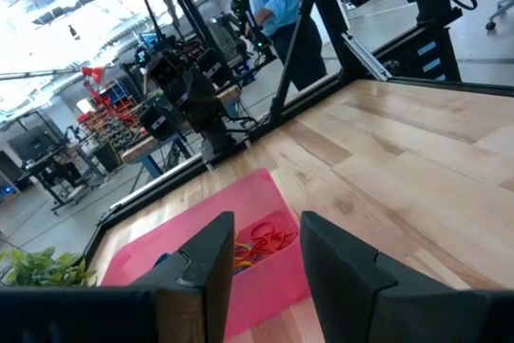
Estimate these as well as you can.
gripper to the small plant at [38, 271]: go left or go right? left
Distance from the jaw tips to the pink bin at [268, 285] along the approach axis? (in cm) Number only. 12.9
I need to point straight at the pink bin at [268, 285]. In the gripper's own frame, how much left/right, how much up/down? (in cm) 1.1 right; 13.3 down
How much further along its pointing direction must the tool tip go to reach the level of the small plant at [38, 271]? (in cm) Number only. 20.5
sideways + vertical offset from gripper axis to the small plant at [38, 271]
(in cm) 25.7 left; 17.7 down
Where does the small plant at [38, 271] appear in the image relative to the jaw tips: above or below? below
